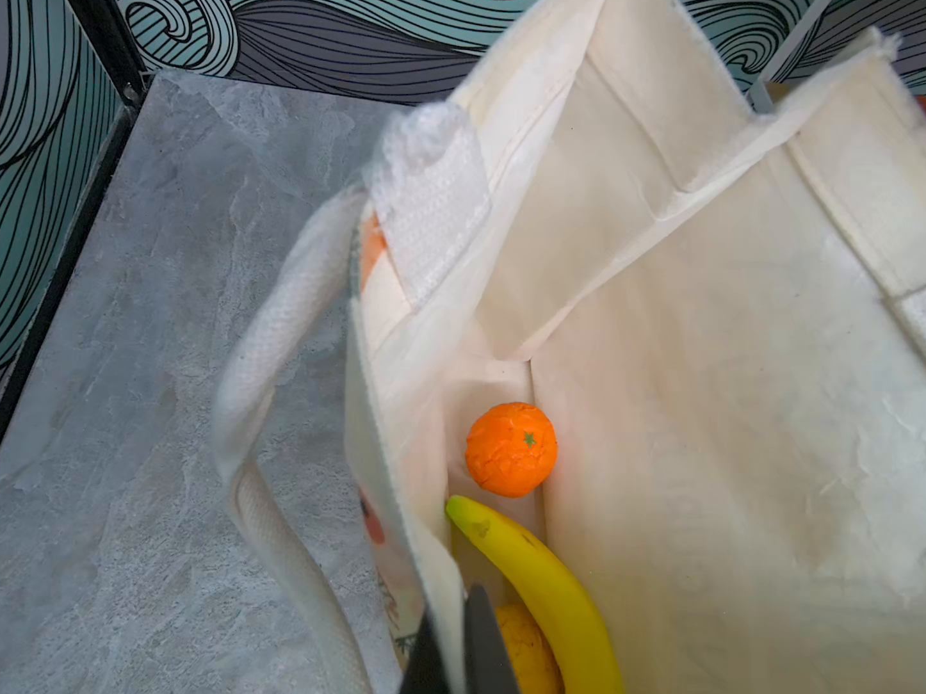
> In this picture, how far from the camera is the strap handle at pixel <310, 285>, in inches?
It's 3.5 in away.
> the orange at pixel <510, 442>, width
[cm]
I'd say 7.0 cm.
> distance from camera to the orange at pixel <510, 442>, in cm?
31.6 cm from the camera.
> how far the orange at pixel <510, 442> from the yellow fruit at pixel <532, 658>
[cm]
Looks like 12.6 cm.
